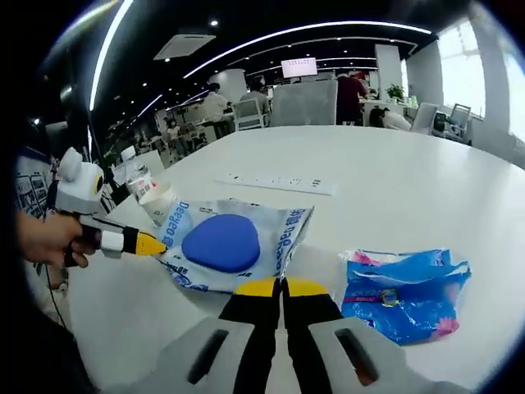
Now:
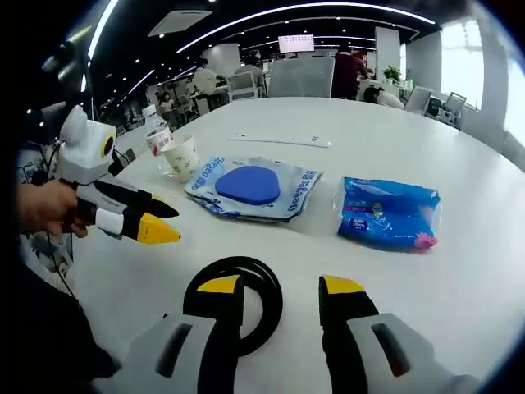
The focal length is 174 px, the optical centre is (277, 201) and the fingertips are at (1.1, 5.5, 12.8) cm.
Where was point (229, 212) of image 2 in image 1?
[195, 285]
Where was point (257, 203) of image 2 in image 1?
[232, 270]
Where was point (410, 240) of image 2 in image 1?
[427, 331]
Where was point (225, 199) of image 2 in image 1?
[194, 266]
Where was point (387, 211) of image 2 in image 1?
[403, 298]
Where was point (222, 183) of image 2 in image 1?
[188, 242]
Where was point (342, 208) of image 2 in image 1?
[343, 300]
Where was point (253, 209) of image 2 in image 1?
[226, 281]
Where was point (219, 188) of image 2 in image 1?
[185, 250]
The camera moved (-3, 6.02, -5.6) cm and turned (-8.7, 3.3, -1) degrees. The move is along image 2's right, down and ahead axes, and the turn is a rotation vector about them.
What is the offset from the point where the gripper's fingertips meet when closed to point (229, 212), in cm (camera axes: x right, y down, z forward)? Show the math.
Match in image 1: (195, 285)
Lens distortion: too large to triangulate
Depth ≈ 24.0 cm
Right of the camera ≈ -6.9 cm
Down from the camera ≈ 1.5 cm
From the fingertips = (right, down, depth) - fingertips = (-6.9, 1.5, 24.0) - (1.1, 5.5, 12.8) = (-8.0, -4.0, 11.2) cm
Would the fingertips close on that exact spot? no
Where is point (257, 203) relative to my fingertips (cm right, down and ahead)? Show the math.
Match in image 1: (232, 270)
Lens distortion: too large to triangulate
Depth ≈ 24.7 cm
Right of the camera = (x - centre x) · depth / focal length = (257 - 277) · 24.7 / 174 = -2.8 cm
Down from the camera = (y - centre y) · depth / focal length = (203 - 201) · 24.7 / 174 = 0.3 cm
From the fingertips = (right, down, depth) - fingertips = (-2.8, 0.3, 24.7) - (1.1, 5.5, 12.8) = (-3.9, -5.2, 11.9) cm
Would the fingertips close on that exact spot? no
